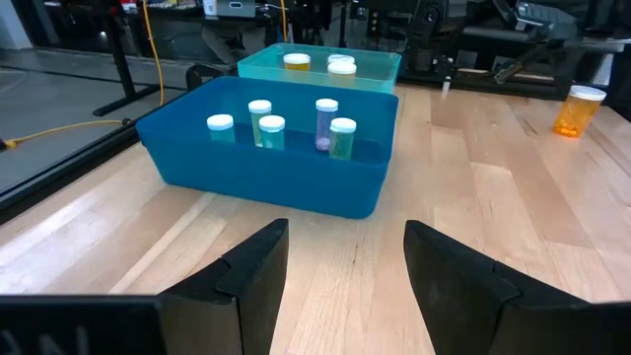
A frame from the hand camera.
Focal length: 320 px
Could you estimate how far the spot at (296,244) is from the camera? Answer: Around 11.3 inches
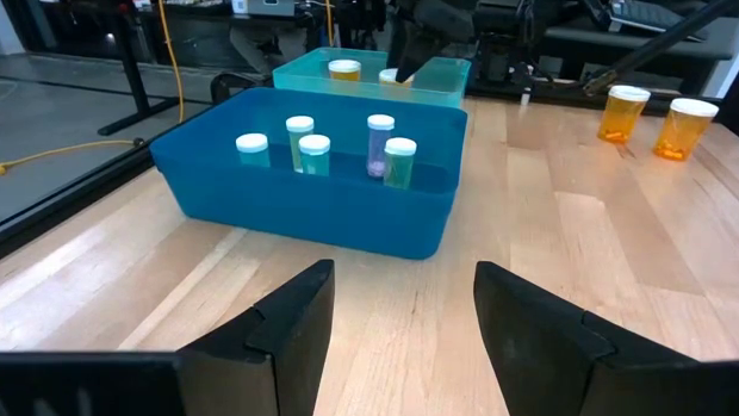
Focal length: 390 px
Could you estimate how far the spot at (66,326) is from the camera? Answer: Around 9.8 inches
